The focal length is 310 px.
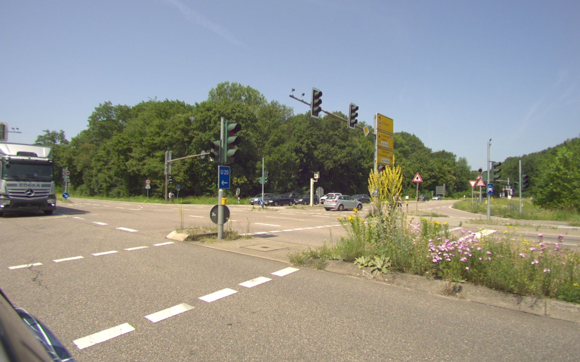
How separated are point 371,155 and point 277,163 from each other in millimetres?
32922

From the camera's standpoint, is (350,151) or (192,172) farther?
(350,151)

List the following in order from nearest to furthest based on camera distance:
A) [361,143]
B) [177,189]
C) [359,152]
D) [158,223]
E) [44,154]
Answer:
[158,223] → [44,154] → [177,189] → [359,152] → [361,143]

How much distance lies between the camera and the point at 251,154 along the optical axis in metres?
49.7

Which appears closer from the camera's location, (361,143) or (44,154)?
(44,154)

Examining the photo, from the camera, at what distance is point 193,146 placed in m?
46.8

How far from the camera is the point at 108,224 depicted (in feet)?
40.2

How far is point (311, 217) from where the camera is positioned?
762 inches

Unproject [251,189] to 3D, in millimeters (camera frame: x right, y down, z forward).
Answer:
(-6313, 1417, 50615)

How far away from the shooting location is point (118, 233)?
983cm

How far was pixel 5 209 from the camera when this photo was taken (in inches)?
592

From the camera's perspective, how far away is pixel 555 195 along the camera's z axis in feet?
97.6

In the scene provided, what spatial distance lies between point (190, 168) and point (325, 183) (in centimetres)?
2692

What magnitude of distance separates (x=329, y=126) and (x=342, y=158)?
6858 millimetres

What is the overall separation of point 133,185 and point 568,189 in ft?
204

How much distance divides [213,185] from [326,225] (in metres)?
37.3

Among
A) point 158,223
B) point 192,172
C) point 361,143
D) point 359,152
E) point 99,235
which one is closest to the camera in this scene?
point 99,235

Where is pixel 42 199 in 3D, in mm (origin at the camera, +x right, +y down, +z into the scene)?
(-13238, 965, 16124)

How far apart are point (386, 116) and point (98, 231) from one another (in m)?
17.0

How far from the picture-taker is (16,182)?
1539cm

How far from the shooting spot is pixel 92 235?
9.34m

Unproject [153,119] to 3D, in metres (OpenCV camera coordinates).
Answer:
(-24.81, -10.85, 55.20)

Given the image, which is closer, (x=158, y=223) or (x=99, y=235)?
(x=99, y=235)
